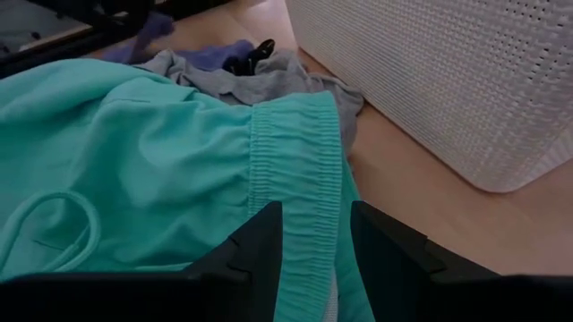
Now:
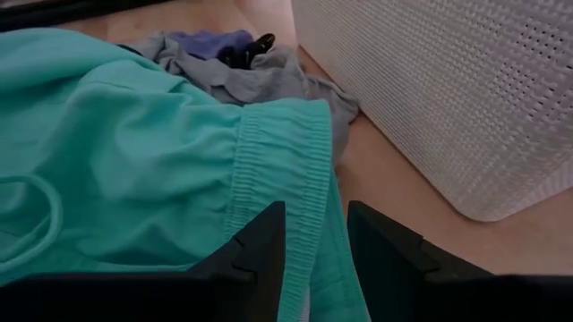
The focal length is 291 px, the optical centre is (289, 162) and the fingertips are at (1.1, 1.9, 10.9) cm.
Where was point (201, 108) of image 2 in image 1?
[214, 111]
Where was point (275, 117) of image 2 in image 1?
[283, 111]
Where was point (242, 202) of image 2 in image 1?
[261, 193]
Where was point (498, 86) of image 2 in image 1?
[494, 55]
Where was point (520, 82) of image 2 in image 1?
[515, 48]
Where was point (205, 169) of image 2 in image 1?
[224, 166]
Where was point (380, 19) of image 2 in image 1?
[373, 9]
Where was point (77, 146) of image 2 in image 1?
[106, 159]
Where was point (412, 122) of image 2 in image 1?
[417, 105]
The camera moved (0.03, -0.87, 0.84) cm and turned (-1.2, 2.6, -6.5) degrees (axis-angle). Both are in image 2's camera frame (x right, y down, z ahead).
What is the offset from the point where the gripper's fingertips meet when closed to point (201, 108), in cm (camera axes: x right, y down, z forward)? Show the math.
Match in image 1: (214, 111)
Lens distortion: small
Corrected for the turn = (214, 111) rotated by (1.2, -2.6, 6.5) degrees = (206, 95)
Parallax in y = 95 - 108 = -13 px
Pixels from centre = 95 - 162 = -67 px
Depth = (focal length * move down - pixels from centre * move ahead) / parallax = (291 * (-0.87) - (-67) * 0.84) / (-13) = (-253.17 - (-56.28)) / (-13) = -196.89 / (-13) = 15.1 cm
Right of the camera = (x - centre x) * depth / focal length = (201 - 289) * 15.1 / 291 = -4.6 cm
Down from the camera = (y - centre y) * depth / focal length = (108 - 162) * 15.1 / 291 = -2.8 cm
Offset = (right, down, depth) - fingertips = (-4.6, -2.8, 15.1) - (1.1, 1.9, 10.9) = (-5.7, -4.7, 4.2) cm
Between the fingers? no
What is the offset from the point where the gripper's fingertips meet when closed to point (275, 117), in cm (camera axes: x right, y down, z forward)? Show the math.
Match in image 1: (283, 111)
Lens distortion: small
Corrected for the turn = (283, 111) rotated by (1.2, -2.6, 6.5) degrees = (276, 104)
Parallax in y = 104 - 117 = -13 px
Pixels from centre = 104 - 162 = -58 px
Depth = (focal length * move down - pixels from centre * move ahead) / parallax = (291 * (-0.87) - (-58) * 0.84) / (-13) = (-253.17 - (-48.72)) / (-13) = -204.45 / (-13) = 15.7 cm
Right of the camera = (x - centre x) * depth / focal length = (275 - 289) * 15.7 / 291 = -0.8 cm
Down from the camera = (y - centre y) * depth / focal length = (117 - 162) * 15.7 / 291 = -2.4 cm
Offset = (right, down, depth) - fingertips = (-0.8, -2.4, 15.7) - (1.1, 1.9, 10.9) = (-1.9, -4.3, 4.8) cm
Between the fingers? no
